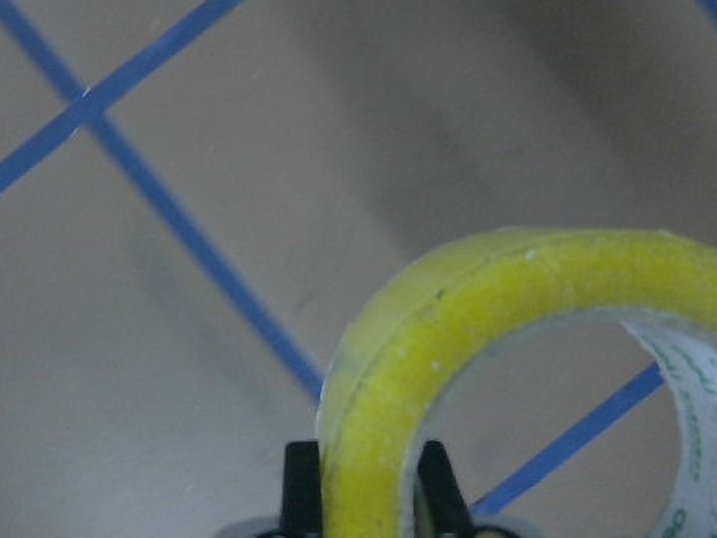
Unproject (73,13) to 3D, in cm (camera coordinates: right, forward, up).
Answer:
(-11.6, 28.0, 10.4)

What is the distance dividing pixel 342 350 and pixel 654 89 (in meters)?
0.22

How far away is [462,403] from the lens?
316 millimetres

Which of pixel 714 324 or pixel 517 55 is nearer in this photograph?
pixel 714 324

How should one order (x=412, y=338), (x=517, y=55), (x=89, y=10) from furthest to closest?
(x=517, y=55) → (x=89, y=10) → (x=412, y=338)

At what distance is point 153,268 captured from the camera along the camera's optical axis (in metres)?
0.30

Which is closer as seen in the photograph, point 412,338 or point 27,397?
point 412,338

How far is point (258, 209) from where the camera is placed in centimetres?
29.8

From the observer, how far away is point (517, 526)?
1.055 ft

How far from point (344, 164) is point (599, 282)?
0.17 metres

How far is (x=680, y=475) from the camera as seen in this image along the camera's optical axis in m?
0.19

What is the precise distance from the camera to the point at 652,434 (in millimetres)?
327

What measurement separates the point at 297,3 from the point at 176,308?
0.14 metres

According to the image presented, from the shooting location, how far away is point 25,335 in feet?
0.96

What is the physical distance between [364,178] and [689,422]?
0.16 metres

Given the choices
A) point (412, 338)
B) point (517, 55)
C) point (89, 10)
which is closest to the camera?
point (412, 338)

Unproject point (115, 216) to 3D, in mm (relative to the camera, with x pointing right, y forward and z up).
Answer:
(-100, 292, 21)

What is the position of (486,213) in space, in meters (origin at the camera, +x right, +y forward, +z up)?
(0.054, 0.309, 0.024)

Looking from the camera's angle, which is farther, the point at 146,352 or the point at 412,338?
the point at 146,352

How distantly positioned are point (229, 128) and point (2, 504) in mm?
184

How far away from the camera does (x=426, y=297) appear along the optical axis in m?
0.14

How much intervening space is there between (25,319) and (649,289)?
246mm

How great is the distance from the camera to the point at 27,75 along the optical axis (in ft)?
0.92
